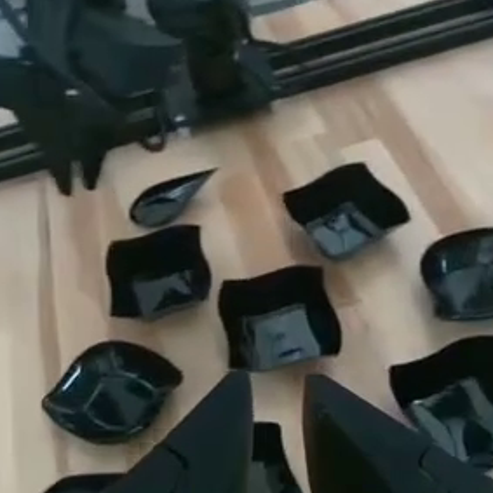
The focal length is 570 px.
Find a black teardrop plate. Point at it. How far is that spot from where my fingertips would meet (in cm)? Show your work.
Where the fingertips would meet: at (277, 394), depth ≈ 10.9 cm
Black teardrop plate: at (105, 401), depth ≈ 43.6 cm
Forward = object depth − fingertip depth = 43.6 − 10.9 = 32.7 cm
Right of the fingertips ≈ -10.1 cm
Down from the fingertips ≈ 6.1 cm
Total distance = √(forward² + right² + down²) = √(32.7² + (-10.1)² + 6.1²) = 34.8 cm
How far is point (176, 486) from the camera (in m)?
0.06
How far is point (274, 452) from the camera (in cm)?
38.5
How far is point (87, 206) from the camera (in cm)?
59.4
